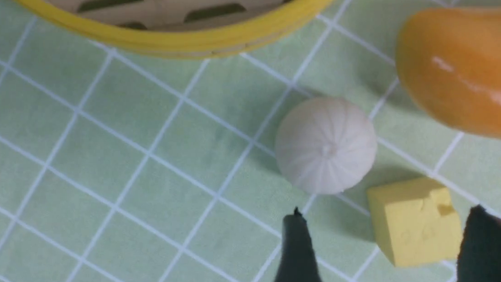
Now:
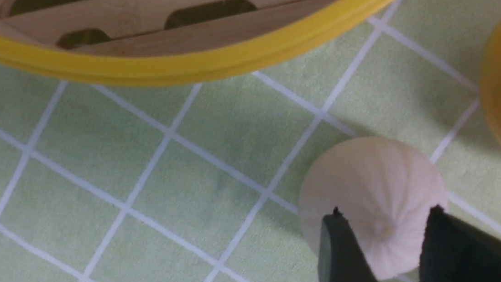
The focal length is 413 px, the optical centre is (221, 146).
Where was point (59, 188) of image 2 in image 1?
[99, 138]
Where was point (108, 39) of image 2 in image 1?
[146, 28]
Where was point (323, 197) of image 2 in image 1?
[291, 135]
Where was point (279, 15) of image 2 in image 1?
[261, 11]
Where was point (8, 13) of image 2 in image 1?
[77, 10]
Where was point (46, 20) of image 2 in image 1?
[104, 12]
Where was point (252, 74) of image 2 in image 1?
[242, 56]
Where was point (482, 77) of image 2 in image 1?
[395, 55]
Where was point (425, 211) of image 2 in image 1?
[358, 140]
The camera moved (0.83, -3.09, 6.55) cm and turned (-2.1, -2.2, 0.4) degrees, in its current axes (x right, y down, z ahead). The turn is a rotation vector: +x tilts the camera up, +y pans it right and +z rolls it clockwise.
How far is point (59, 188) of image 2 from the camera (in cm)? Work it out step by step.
Match in image 1: (99, 138)
Lens distortion: small
Corrected for the turn = (99, 138) rotated by (2.1, 2.2, -0.4) degrees = (116, 124)
Parallax in y = 124 - 188 = -64 px
Pixels from centre = 124 - 146 = -22 px
Depth = (focal length * move down - pixels from centre * move ahead) / parallax = (413 * (-3.09) - (-22) * 6.55) / (-64) = (-1276.17 - (-144.1)) / (-64) = -1132.07 / (-64) = 17.7 cm
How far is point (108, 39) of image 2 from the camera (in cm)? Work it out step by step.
Match in image 1: (146, 28)
Lens distortion: small
Corrected for the turn = (146, 28) rotated by (2.1, 2.2, -0.4) degrees = (161, 13)
Parallax in x = 161 - 108 = 53 px
Pixels from centre = 161 - 221 = -60 px
Depth = (focal length * move right - pixels from centre * move ahead) / parallax = (413 * 0.83 - (-60) * 6.55) / 53 = (342.79 - (-393)) / 53 = 735.79 / 53 = 13.9 cm
